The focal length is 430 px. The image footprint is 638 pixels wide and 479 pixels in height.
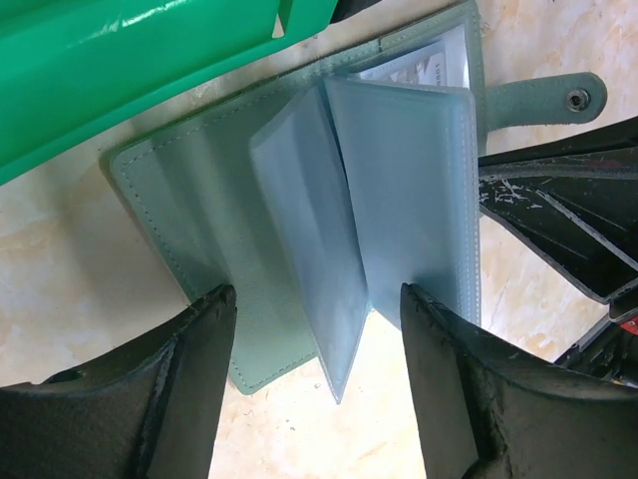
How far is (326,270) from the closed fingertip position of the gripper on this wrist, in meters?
0.010

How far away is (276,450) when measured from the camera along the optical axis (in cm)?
19.4

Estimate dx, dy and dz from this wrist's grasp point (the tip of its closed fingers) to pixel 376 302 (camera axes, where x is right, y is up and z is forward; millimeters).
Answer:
(24, -6, 25)

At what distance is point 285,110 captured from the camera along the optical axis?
0.140 m

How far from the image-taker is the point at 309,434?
204 mm

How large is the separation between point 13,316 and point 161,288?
41 millimetres

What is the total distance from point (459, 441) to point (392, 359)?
14.0 centimetres

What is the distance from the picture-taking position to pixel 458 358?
0.088m

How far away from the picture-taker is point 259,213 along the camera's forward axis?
147mm

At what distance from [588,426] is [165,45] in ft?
0.300

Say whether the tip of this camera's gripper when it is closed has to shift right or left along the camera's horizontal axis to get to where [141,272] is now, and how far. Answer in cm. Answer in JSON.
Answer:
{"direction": "left", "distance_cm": 5.5}

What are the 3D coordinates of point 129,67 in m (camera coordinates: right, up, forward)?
(-0.037, 0.033, 0.082)

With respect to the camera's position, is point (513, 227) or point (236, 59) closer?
point (236, 59)

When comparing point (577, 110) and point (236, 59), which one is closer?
point (236, 59)

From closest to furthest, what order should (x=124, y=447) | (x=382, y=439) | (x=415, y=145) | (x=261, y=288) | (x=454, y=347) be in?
(x=124, y=447) → (x=454, y=347) → (x=415, y=145) → (x=261, y=288) → (x=382, y=439)

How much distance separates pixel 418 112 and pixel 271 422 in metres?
0.145

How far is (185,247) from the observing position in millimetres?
139

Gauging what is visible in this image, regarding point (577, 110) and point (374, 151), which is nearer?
point (374, 151)

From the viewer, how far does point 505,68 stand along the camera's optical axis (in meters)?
0.209

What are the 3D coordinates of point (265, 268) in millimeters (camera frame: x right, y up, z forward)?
(-19, -11, 154)

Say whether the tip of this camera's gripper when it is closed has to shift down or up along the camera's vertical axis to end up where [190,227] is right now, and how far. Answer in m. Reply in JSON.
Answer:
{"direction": "up", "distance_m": 0.023}

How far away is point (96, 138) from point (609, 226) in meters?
0.181

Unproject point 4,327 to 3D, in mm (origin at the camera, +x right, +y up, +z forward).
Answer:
(-87, -24, 117)

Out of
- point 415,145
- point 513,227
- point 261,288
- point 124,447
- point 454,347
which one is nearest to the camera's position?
point 124,447

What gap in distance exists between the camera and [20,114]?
0.074 metres

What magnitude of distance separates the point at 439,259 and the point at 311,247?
0.042 metres

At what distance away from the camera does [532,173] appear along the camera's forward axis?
167 millimetres
